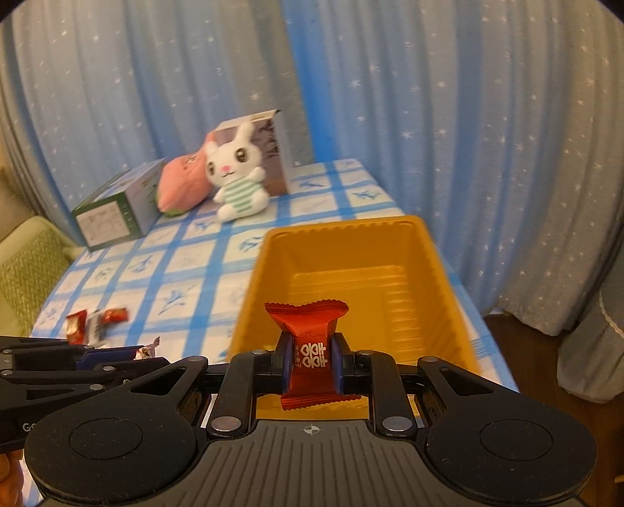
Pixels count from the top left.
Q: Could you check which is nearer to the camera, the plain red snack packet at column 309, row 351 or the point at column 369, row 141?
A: The plain red snack packet at column 309, row 351, it seems.
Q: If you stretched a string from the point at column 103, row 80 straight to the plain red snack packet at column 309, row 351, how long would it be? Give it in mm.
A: About 1138 mm, straight-line.
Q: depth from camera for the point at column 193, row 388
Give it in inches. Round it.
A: 3 in from the camera.
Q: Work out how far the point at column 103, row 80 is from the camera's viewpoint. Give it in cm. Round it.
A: It's roughly 66 cm from the lens.
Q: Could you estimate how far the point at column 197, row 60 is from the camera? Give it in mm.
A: 670 mm or so.
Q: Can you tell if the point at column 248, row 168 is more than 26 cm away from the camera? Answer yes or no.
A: Yes.
